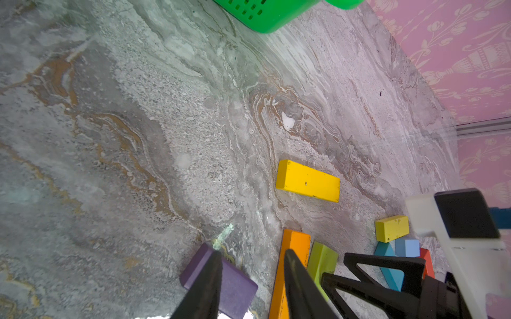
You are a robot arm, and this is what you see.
### What's the image-vertical offset of the purple block @ (237, 287) from the gripper's line in the wrist camera? Answer in a sentence.
In the wrist view, the vertical jog that puts the tool tip in line with the purple block @ (237, 287) is 6.7 cm down.

### How close are the fingertips to the orange block @ (297, 243), distance-wise? Answer in a sentence.
The orange block @ (297, 243) is located 10.6 cm from the end effector's fingertips.

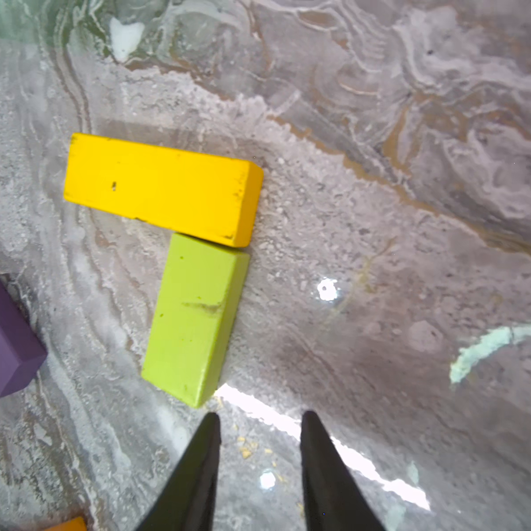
### What's the image-vertical offset of the yellow block @ (160, 188) from the gripper's line in the wrist camera? Answer in a sentence.
In the wrist view, the vertical jog that puts the tool tip in line with the yellow block @ (160, 188) is 5.8 cm up.

### How close are the fingertips to the lime block @ (195, 317), distance-wise? Answer in a sentence.
The lime block @ (195, 317) is located 4.4 cm from the end effector's fingertips.

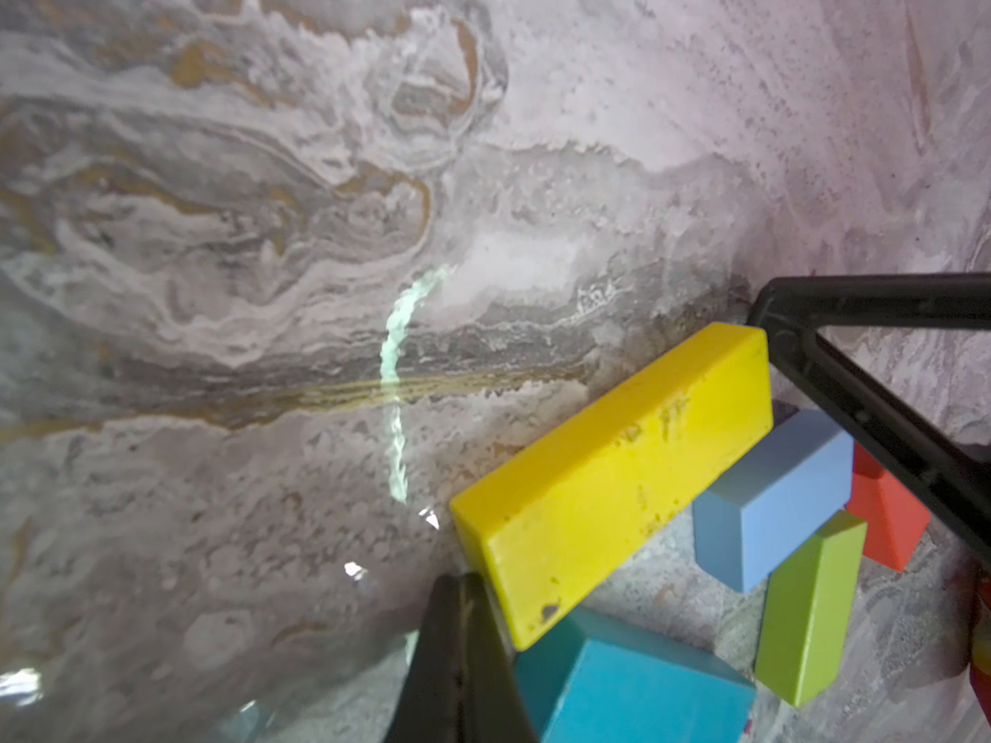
### What's the image-vertical offset of the yellow block @ (616, 471) from the gripper's line in the wrist camera? Answer in a sentence.
In the wrist view, the vertical jog that puts the tool tip in line with the yellow block @ (616, 471) is 2.2 cm up.

